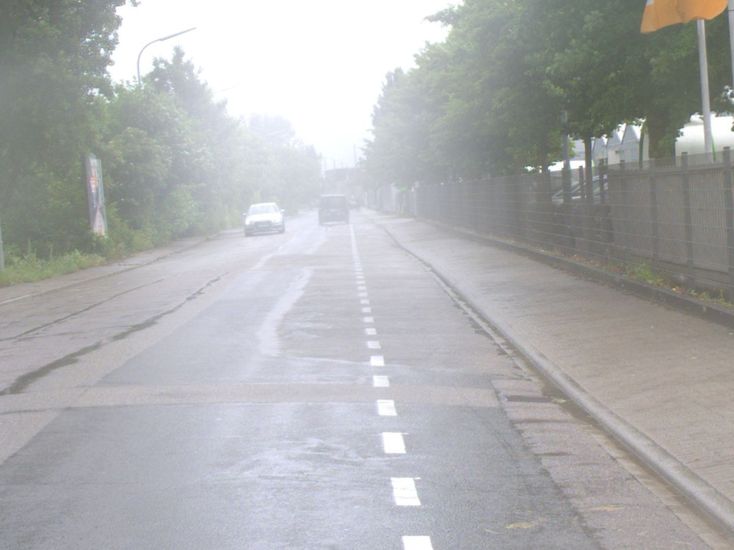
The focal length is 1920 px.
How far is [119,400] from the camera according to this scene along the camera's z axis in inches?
579

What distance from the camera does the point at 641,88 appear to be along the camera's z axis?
2910 cm

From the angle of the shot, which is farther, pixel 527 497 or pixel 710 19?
pixel 710 19

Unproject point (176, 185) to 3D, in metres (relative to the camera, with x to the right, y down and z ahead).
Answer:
(-7.70, -3.60, 77.95)

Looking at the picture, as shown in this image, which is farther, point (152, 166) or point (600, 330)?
point (152, 166)

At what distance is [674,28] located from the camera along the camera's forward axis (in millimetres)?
24813

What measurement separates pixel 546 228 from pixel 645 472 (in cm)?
3071

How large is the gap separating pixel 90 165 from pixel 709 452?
5218 cm

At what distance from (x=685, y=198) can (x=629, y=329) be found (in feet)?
10.4

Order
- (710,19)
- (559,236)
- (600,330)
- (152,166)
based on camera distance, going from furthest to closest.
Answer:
(152,166)
(559,236)
(710,19)
(600,330)

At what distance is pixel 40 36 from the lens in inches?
2443

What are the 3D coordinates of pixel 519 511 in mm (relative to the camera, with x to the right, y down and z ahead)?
(759, 1175, 9624)

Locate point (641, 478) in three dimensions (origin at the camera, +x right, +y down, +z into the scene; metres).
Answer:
(1.58, 1.17, 11.12)

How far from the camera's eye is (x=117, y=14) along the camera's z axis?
62.2 meters

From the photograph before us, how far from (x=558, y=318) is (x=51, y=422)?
36.6ft

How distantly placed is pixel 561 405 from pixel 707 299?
737 centimetres

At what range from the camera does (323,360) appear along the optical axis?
18.5m

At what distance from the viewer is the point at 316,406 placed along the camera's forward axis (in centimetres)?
1465

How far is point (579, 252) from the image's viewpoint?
35385 mm

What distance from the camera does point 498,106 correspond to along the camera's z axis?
43819mm

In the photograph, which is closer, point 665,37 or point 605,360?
point 605,360

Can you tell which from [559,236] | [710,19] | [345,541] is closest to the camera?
[345,541]

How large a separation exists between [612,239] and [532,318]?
7308 mm
